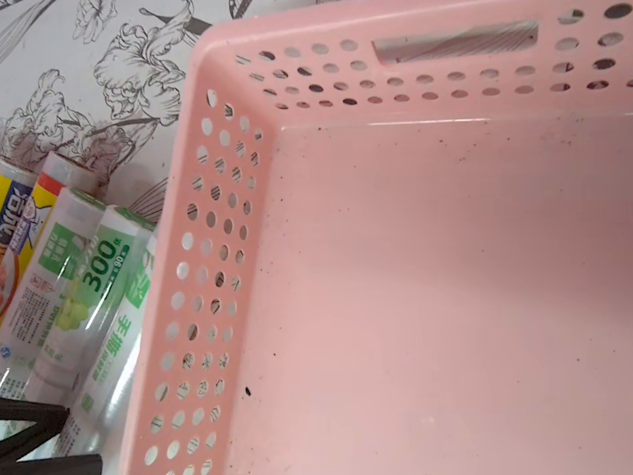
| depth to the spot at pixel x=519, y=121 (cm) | 24.3 |
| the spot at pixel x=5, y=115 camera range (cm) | 44.6 |
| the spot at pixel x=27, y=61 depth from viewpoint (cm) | 44.7 |
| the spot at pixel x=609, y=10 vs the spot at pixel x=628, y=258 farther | spot at pixel x=628, y=258 |
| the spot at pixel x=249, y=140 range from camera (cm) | 26.5 |
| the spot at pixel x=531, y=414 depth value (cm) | 21.1 |
